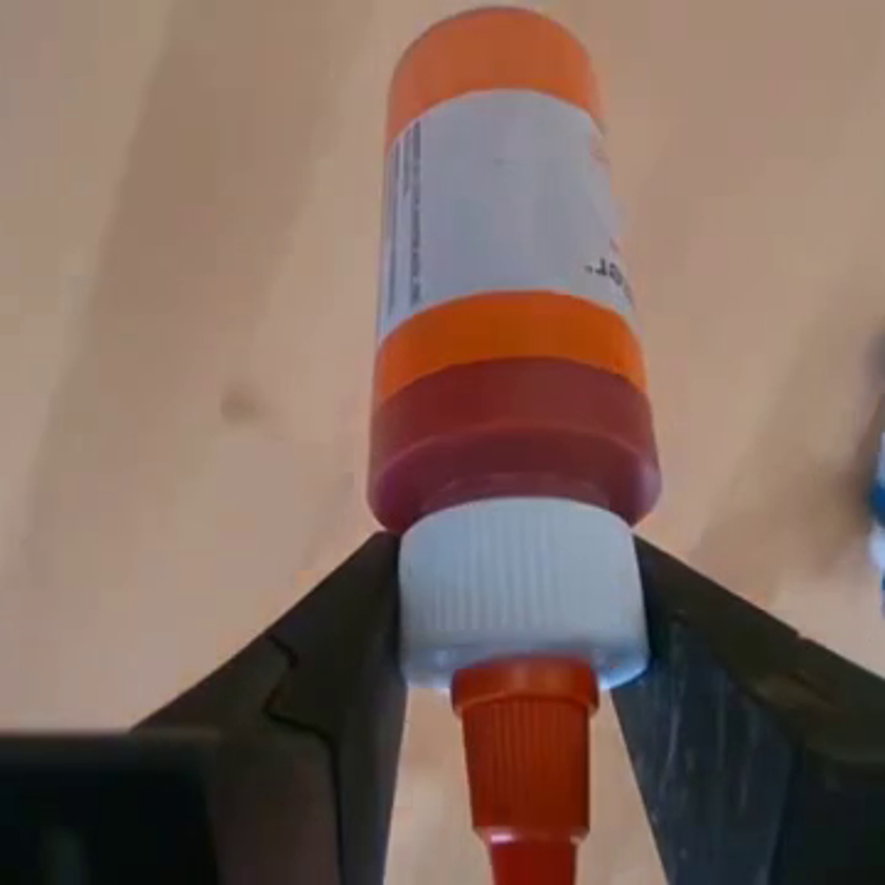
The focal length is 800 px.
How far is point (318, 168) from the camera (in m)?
0.226
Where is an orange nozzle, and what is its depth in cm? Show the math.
Location: (524, 699)
Opposite edges: (468, 770), (586, 770)
Size in pixels = 586 - 468 = 118 px
Real size: about 1.2 cm
Depth = focal length * real size / size in pixels = 800 * 1.2 / 118 = 8.1 cm
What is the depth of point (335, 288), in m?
0.240
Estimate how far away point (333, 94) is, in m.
0.220
